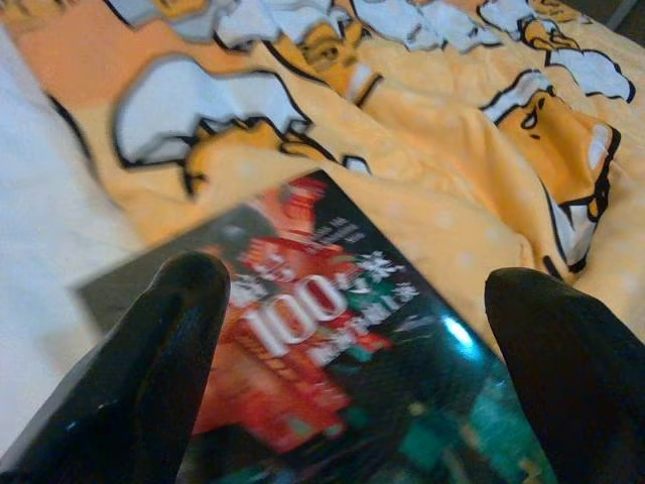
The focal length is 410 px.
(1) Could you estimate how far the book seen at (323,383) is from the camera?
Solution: Around 16.9 cm.
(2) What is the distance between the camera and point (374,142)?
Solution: It's about 30.4 cm away.
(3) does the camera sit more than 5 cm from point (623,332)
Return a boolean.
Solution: true
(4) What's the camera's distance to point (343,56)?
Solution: Point (343,56) sits about 37.3 cm away.
